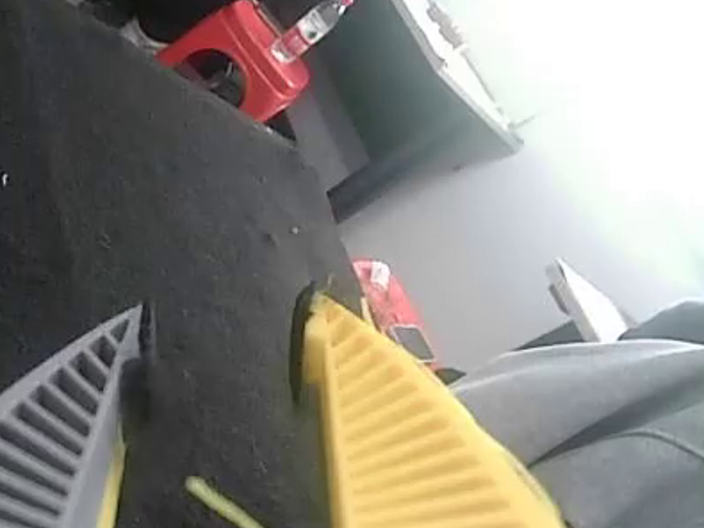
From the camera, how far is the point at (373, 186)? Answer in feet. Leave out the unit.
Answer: 8.5
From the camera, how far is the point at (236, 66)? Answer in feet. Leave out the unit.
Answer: 6.3
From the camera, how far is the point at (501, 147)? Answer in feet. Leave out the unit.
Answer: 8.6
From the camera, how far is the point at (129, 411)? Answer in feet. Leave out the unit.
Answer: 0.4
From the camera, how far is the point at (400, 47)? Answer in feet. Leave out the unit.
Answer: 8.2
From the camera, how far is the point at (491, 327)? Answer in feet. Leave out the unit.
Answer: 8.4
